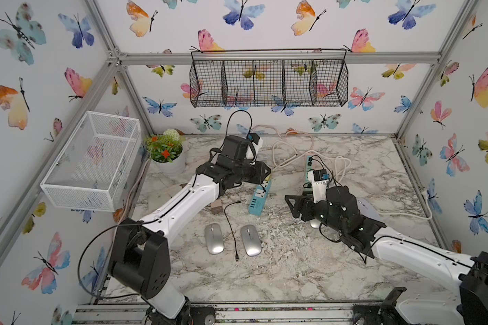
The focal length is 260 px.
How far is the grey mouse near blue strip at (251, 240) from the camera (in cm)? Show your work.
Opposite edges: (247, 224), (255, 256)
Physical span ≈ 11.1 cm
Span in the image = √((255 - 247)² + (256 - 224)²) = 33 px
Distance = focal length × physical span / span in the image = 260 × 11.1 / 33 = 87.5 cm
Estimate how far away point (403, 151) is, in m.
1.238
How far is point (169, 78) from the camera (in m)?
1.030
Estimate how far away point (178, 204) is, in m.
0.514
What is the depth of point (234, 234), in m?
0.922
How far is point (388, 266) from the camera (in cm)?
85.7
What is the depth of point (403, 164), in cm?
115.0
